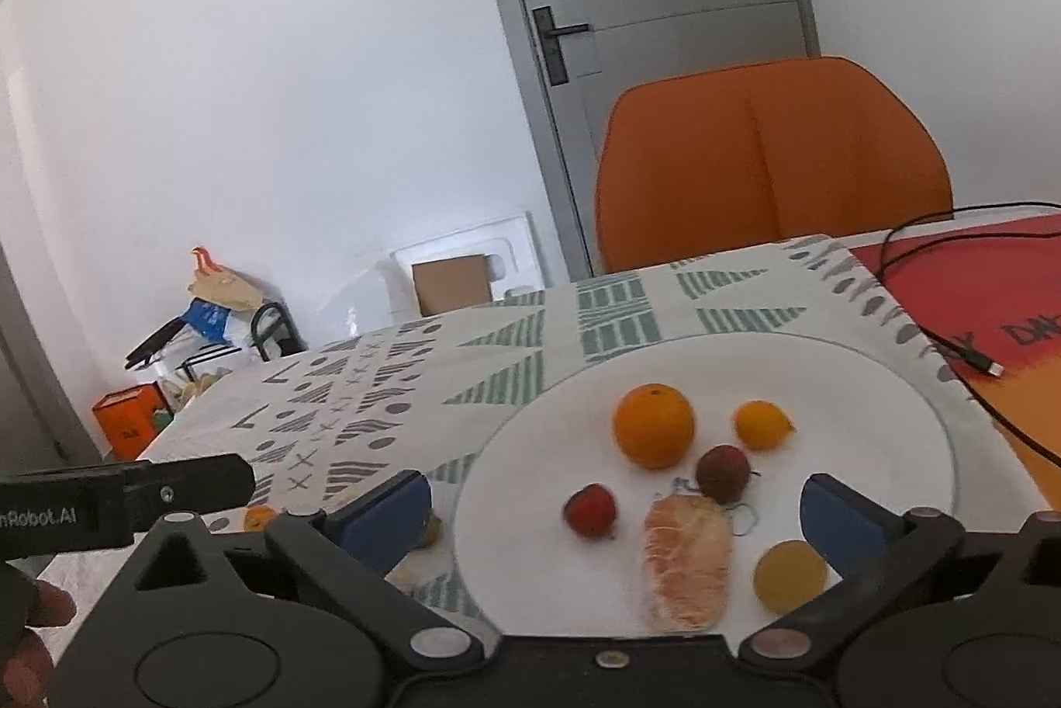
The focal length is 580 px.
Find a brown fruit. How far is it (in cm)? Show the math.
Location: (722, 474)
Edges: (709, 496), (737, 448)
Size in the image = √((737 − 709)² + (496 − 448)²) = 56 px
Physical size ≈ 2.4 cm
Depth = focal length × physical size ÷ size in the image = 580 × 2.4 ÷ 56 = 24.9 cm
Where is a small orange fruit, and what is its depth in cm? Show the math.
Location: (761, 425)
Edges: (742, 405), (778, 444)
Size in the image = √((778 − 742)² + (444 − 405)²) = 53 px
Physical size ≈ 2.6 cm
Depth = focal length × physical size ÷ size in the image = 580 × 2.6 ÷ 53 = 28.5 cm
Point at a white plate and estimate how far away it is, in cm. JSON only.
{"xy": [865, 425], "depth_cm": 24.4}
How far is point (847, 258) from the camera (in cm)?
42.8
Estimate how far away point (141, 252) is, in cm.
168.4
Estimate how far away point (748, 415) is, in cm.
27.3
